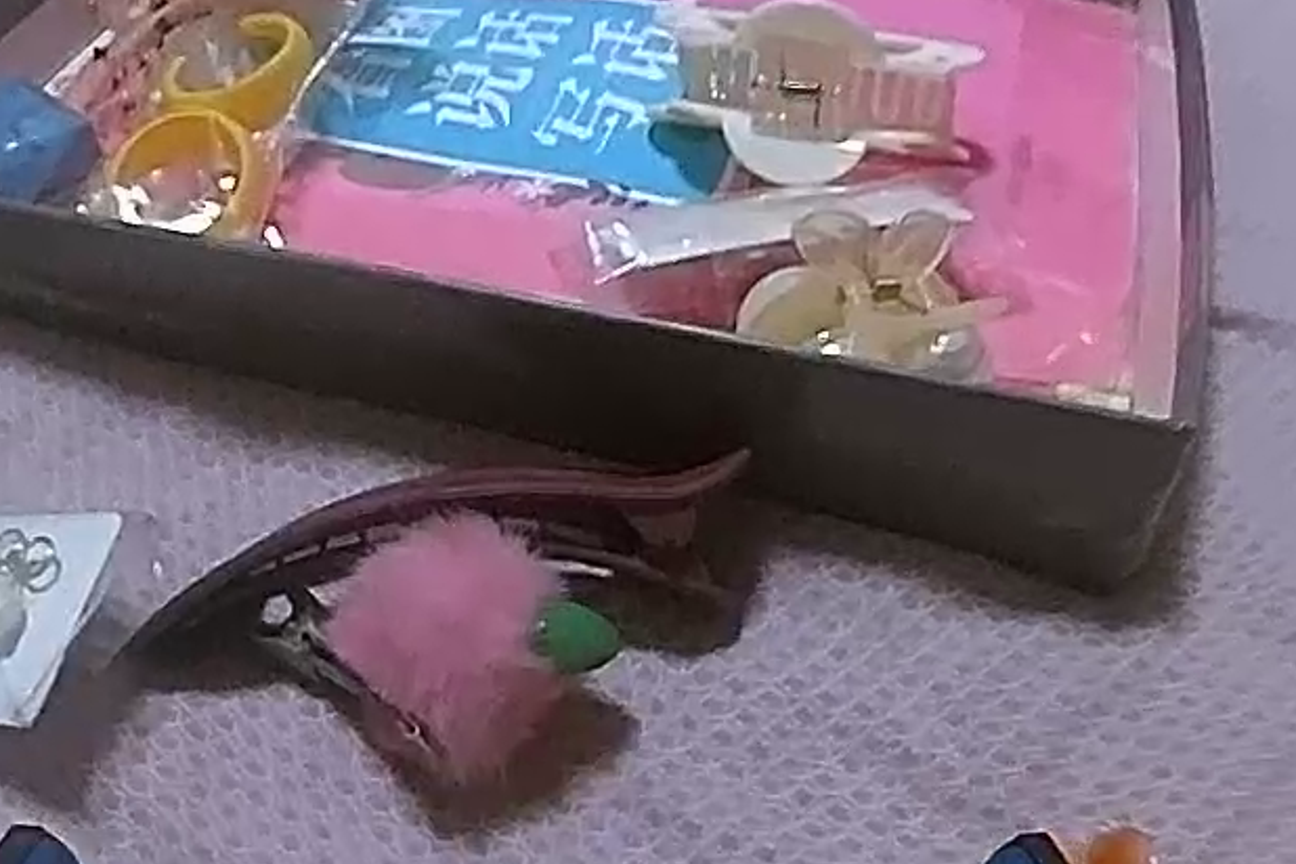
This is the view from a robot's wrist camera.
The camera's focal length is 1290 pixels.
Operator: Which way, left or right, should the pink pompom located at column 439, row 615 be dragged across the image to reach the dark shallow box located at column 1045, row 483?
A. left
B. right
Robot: B. right
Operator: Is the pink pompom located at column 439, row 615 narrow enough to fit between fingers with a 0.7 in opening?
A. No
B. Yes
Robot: A. No
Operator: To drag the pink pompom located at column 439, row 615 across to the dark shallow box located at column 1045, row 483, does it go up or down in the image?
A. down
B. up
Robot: B. up
